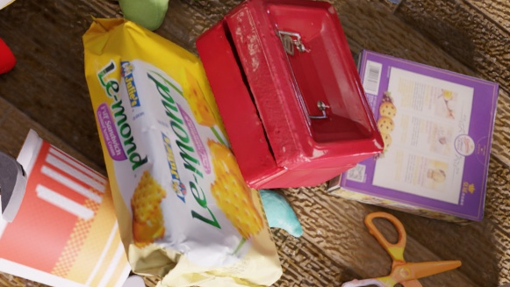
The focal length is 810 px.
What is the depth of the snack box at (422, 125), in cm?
79.3
